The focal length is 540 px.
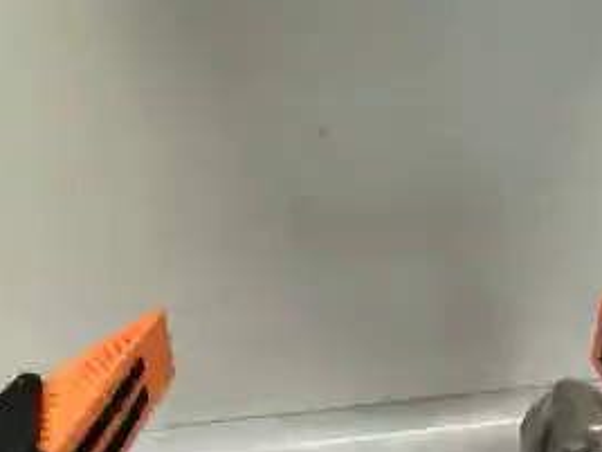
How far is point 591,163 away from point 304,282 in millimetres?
178

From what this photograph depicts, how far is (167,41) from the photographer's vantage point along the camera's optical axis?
0.850 feet

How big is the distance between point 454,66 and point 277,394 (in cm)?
24.8

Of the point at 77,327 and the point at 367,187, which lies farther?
the point at 77,327

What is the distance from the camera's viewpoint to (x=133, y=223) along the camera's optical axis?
0.315 m

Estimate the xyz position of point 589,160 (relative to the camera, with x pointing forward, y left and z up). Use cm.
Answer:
(27.2, -15.7, 3.5)

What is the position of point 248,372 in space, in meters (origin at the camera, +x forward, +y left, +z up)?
(0.370, 0.034, -0.096)

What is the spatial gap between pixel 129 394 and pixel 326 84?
16.5 centimetres

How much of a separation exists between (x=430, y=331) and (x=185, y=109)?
201 mm

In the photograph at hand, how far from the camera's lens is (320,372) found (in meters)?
0.367

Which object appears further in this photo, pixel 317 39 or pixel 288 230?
pixel 288 230

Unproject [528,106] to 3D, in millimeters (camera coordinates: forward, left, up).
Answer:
(260, -117, 61)

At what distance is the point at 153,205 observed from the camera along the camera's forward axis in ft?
1.011

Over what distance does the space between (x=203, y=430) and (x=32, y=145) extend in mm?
220

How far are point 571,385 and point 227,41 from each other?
8.64 inches

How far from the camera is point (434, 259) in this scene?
314mm

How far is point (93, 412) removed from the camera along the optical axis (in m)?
0.144

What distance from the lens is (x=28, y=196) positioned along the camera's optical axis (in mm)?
311

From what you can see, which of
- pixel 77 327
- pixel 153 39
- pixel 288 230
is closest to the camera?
pixel 153 39

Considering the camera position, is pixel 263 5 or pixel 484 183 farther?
pixel 484 183

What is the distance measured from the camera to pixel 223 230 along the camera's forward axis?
0.314m

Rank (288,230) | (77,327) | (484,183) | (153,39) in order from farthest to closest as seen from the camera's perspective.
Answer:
(77,327)
(288,230)
(484,183)
(153,39)

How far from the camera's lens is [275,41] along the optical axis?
10.01 inches
